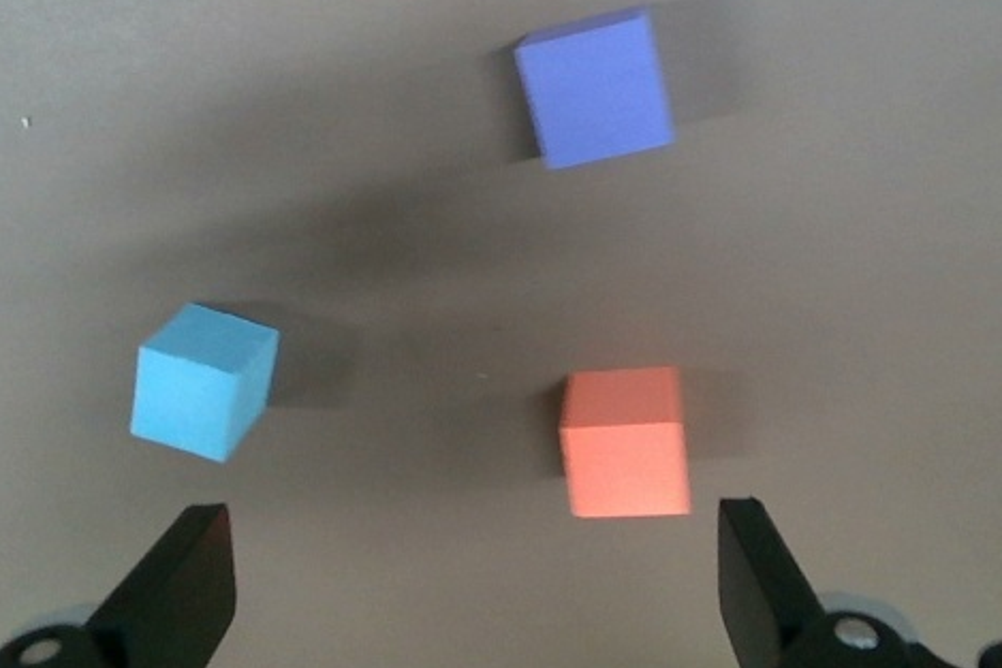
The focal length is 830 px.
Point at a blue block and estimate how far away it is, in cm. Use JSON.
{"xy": [206, 370], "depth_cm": 46.7}
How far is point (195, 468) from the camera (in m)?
0.57
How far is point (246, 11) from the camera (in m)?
0.45
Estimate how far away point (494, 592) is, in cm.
57.5
